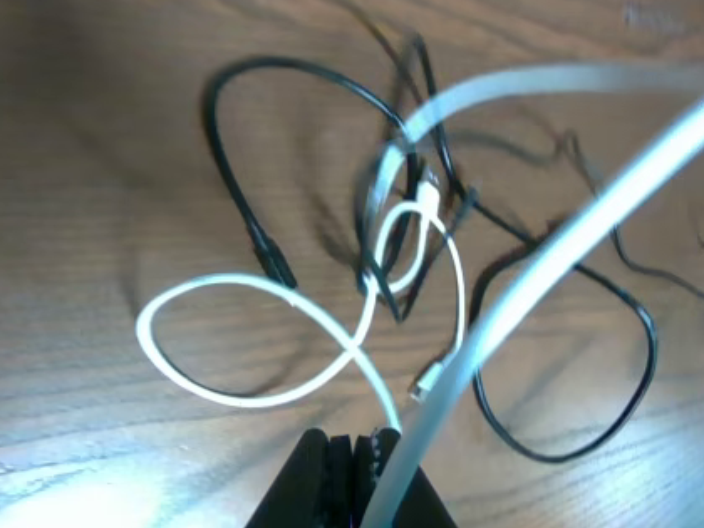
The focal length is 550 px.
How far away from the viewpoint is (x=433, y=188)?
11.51 inches

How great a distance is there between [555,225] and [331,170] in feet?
0.540

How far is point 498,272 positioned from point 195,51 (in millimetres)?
199

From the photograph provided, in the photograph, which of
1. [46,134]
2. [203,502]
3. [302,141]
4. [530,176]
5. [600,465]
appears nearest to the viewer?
[46,134]

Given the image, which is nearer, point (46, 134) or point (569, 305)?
point (46, 134)

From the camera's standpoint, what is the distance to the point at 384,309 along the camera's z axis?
274 mm

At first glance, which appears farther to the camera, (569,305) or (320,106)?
(569,305)

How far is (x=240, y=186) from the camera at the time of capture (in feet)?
0.781

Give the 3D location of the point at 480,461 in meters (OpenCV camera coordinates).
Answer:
(0.072, 0.110, 0.302)

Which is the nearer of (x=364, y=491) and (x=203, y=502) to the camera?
(x=364, y=491)

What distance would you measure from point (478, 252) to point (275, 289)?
126mm

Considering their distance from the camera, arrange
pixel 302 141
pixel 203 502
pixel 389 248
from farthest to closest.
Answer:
pixel 389 248
pixel 302 141
pixel 203 502

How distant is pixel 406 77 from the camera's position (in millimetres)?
289

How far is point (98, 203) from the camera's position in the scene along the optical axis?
0.682 feet

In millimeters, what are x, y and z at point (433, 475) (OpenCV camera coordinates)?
(43, 111, 285)

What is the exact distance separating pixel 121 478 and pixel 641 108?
41.1 centimetres

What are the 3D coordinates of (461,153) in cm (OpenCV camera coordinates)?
(6.2, -6.2, 30.7)

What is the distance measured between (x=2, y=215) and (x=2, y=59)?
0.056m

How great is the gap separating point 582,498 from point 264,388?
0.236 m

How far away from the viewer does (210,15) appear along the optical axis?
0.770 feet

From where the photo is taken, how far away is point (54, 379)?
19.7cm

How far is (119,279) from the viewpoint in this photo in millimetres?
211

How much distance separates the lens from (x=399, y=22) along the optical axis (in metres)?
0.288
